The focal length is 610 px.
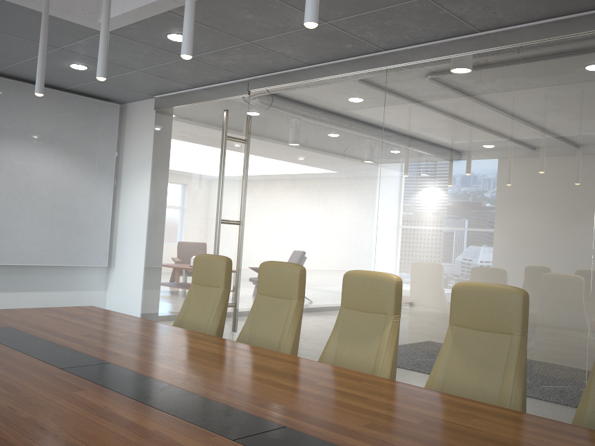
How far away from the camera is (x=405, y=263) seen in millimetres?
5812

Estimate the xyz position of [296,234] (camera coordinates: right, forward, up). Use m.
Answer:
(-0.01, 6.78, -0.13)

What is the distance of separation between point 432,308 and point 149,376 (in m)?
3.37

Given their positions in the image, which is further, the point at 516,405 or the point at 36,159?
the point at 36,159

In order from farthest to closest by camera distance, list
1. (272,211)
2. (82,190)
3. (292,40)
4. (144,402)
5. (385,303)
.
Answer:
1. (82,190)
2. (272,211)
3. (292,40)
4. (385,303)
5. (144,402)

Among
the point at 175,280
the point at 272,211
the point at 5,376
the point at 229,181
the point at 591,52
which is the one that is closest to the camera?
the point at 5,376

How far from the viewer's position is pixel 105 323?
4263mm

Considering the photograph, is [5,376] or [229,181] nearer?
[5,376]

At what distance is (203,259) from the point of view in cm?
505

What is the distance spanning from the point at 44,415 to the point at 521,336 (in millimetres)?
2362

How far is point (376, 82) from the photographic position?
6.18 m

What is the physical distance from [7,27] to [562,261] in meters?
5.60

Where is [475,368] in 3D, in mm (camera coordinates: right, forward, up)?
(966, 3340, -791)

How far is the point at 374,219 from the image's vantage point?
6085 mm

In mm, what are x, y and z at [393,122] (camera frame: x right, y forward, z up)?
(941, 6007, 989)

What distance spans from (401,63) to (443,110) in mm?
682

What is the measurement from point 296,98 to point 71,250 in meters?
4.15

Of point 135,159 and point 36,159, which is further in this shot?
point 135,159

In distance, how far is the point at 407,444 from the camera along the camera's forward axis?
2119mm

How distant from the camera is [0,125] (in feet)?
26.1

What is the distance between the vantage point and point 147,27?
5.81m

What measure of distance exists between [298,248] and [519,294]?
3.66 metres

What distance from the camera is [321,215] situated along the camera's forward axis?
21.5 feet
